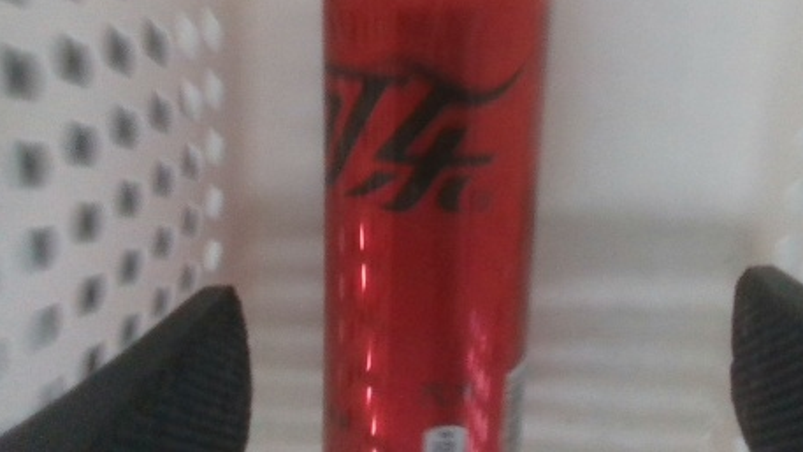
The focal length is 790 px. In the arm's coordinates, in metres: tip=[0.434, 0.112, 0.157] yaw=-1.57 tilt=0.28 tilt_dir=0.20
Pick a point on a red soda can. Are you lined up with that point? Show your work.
Red soda can: pixel (433, 197)
Where the gripper would land: (511, 237)
Error right in the image ≈ -0.016 m
Error up in the image ≈ 0.011 m
Image right, in the arm's axes = (cos(yaw), sin(yaw)) = (cos(-1.57), sin(-1.57)) = (0.001, -1.000)
Image up, in the arm's axes = (-sin(yaw), cos(yaw)) = (1.000, 0.001)
Move = error right × image right + error up × image up = -0.016 × (0.001, -1.000) + 0.011 × (1.000, 0.001) = (0.011, 0.016) m
Goal = tip + move = (0.434, 0.112) + (0.011, 0.016) = (0.445, 0.128) m
Length of the move = √(0.011² + 0.016²) = 0.019 m
Lined up (within 0.02 m)? 0.019 < 0.02, so yes
